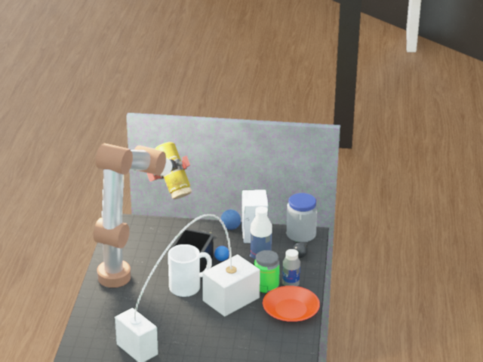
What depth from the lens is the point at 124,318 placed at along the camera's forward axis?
2825mm

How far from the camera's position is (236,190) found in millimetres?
3707

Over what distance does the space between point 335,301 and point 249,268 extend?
1.470 metres

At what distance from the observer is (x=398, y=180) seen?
16.813 ft

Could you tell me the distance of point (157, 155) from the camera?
9.951 feet

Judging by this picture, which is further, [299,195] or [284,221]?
[284,221]

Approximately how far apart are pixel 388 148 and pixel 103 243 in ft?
8.425

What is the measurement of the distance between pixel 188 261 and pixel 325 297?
0.933 m

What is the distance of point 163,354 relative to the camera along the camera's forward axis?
284.6cm

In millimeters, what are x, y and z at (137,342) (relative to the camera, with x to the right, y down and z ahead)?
(-245, 380, 2788)

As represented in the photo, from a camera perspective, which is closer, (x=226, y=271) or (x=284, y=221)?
(x=226, y=271)

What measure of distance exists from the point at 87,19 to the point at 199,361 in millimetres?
4008

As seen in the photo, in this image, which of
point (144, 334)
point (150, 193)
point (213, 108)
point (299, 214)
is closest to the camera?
point (144, 334)

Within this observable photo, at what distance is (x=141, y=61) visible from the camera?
19.987ft

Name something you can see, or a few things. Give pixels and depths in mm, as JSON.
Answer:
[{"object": "jar", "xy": [268, 270], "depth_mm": 3009}, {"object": "bottle", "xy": [291, 269], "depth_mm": 3044}]

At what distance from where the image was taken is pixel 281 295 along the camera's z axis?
3.030 metres

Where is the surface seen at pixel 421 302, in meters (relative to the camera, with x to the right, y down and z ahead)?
(0.670, 0.451, 4.402)

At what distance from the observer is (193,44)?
246.58 inches
